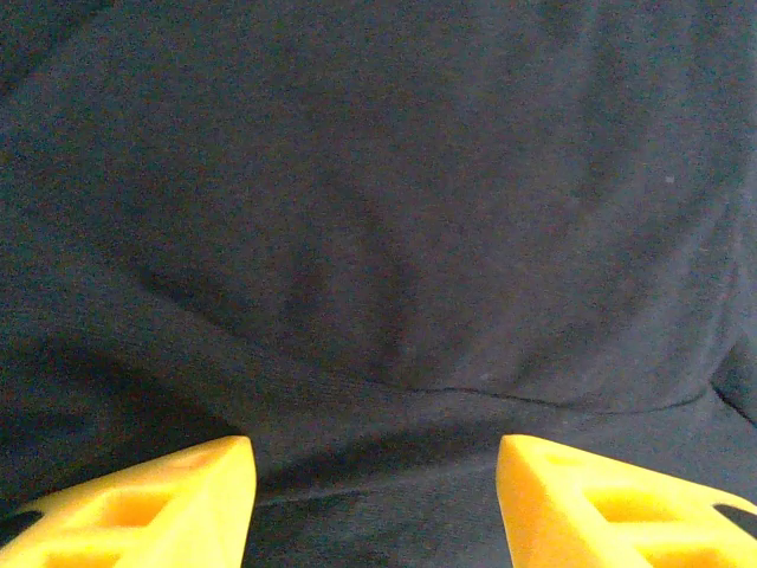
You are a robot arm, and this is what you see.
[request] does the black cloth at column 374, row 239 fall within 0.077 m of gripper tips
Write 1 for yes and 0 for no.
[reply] 1
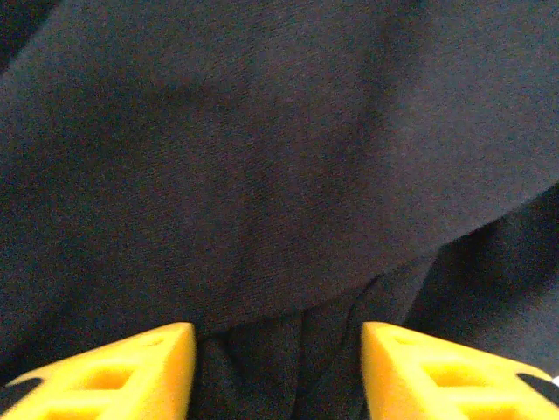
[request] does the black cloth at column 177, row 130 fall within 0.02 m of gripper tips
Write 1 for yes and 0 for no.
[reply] 0
